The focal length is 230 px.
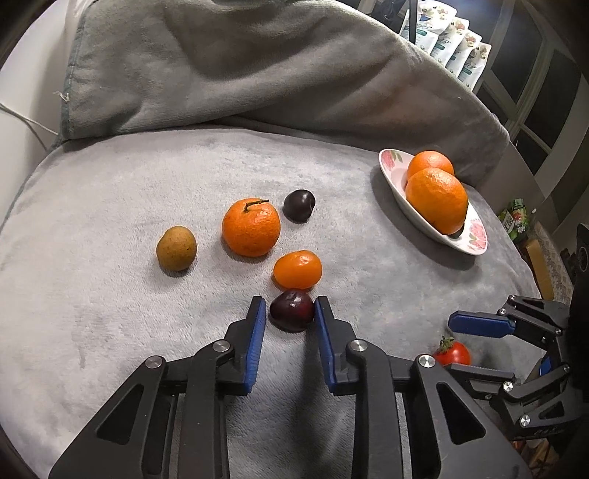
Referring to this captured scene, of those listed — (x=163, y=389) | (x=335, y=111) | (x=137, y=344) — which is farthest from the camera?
(x=335, y=111)

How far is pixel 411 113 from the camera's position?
0.262 m

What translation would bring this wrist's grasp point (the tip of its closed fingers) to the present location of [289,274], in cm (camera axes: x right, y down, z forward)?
(0.0, -1.8, -0.4)

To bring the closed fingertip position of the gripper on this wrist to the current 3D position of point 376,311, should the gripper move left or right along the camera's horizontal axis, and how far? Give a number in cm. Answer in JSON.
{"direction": "right", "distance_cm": 5.8}

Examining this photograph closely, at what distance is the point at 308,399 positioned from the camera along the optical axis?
9.5 centimetres

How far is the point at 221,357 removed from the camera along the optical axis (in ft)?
0.233

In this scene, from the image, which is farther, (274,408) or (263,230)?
(263,230)

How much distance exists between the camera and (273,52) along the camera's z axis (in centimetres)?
18.3

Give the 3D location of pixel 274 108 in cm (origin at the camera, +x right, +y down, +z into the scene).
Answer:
(-1.9, -16.6, 24.1)

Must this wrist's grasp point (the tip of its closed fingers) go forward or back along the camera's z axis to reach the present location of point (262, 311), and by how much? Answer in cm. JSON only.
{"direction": "back", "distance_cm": 2.3}

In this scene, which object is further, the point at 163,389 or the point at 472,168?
the point at 472,168

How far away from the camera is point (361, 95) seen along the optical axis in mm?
234

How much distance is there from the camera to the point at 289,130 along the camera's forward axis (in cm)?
27.1

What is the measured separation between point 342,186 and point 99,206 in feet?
0.731

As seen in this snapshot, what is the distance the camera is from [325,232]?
0.174 m

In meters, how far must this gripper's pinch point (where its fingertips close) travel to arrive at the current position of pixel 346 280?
0.044

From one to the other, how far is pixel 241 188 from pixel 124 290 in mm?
120

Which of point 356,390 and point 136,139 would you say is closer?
point 356,390

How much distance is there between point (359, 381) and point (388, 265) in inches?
4.86

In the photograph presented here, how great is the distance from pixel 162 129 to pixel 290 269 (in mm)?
223

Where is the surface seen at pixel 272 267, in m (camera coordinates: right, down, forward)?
(-0.012, 0.014, 0.143)

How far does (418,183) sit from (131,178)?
0.259m

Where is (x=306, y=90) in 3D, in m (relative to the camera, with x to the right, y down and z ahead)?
(0.019, -0.180, 0.219)

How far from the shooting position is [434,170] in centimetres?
17.7

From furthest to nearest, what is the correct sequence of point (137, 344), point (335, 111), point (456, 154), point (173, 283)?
point (456, 154)
point (335, 111)
point (173, 283)
point (137, 344)

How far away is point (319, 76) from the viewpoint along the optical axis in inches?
8.10

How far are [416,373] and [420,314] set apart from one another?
10.2 cm
